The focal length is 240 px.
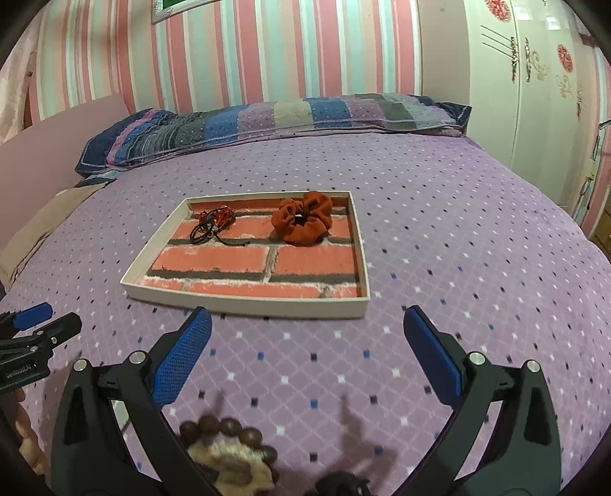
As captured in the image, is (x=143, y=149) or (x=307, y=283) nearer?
(x=307, y=283)

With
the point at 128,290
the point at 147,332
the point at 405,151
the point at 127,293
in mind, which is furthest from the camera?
the point at 405,151

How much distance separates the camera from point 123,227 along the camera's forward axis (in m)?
0.458

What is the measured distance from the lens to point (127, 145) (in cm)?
95.8

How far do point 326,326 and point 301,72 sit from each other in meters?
1.584

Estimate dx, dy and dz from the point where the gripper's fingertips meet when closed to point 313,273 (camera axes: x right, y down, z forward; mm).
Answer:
(11, 3, 176)

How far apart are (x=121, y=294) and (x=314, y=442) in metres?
0.338

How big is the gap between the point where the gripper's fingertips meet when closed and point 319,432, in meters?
0.123

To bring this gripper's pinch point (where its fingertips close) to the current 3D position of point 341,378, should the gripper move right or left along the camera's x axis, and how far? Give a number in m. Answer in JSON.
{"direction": "right", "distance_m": 0.033}

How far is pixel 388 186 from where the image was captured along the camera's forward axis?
490 mm

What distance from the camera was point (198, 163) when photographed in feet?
2.582

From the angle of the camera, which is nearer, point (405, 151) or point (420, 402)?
point (420, 402)

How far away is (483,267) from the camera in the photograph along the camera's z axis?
272 millimetres

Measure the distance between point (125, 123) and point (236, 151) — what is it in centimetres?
105.6

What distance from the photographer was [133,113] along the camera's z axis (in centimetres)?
132.0

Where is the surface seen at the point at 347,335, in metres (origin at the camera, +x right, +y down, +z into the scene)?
(0.045, 0.096, 0.230)

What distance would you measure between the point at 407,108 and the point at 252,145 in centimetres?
79.0

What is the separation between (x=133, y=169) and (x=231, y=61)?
38.33 inches

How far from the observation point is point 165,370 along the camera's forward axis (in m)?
0.064

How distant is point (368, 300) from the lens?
22.5 centimetres

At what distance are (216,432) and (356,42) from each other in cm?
181.9

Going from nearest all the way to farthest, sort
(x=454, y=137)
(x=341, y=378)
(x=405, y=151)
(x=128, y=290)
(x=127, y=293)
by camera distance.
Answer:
1. (x=341, y=378)
2. (x=128, y=290)
3. (x=127, y=293)
4. (x=405, y=151)
5. (x=454, y=137)

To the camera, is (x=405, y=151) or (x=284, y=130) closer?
(x=405, y=151)

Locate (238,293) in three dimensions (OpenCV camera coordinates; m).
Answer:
(-0.083, 0.064, 0.284)

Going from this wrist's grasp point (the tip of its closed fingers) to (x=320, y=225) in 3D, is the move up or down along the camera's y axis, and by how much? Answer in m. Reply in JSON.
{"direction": "up", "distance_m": 0.062}

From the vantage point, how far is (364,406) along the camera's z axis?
0.165 m

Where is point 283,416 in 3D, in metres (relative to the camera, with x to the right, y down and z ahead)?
(-0.018, 0.150, 0.162)
